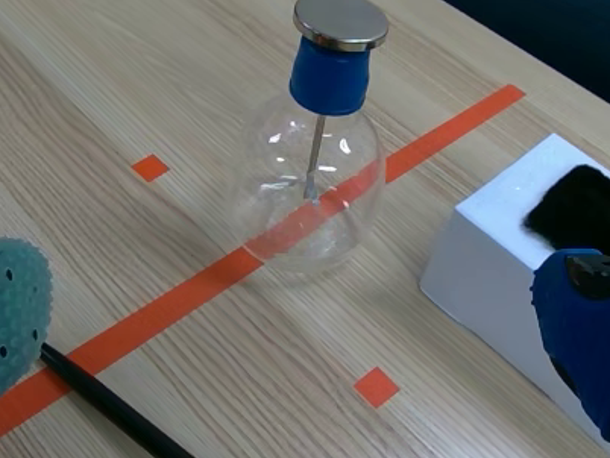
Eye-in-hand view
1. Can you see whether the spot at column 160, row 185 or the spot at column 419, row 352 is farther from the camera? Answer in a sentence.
The spot at column 160, row 185 is more distant.
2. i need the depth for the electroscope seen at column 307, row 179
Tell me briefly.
Maybe 32.5 centimeters.
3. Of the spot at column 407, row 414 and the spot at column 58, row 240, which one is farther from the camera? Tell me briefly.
Farther: the spot at column 58, row 240
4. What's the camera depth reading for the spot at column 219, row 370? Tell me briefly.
Approximately 32.9 centimeters.
